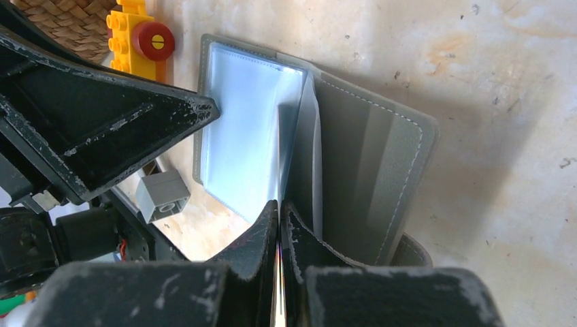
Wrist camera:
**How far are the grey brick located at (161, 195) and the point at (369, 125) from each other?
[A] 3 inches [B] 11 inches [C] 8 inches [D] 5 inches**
C

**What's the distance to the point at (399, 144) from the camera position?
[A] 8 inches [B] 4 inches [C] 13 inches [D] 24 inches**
B

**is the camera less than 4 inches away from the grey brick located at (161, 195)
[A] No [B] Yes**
A

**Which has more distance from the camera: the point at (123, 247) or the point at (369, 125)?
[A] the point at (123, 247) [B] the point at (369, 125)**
A

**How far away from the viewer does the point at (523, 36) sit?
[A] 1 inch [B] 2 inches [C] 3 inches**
C

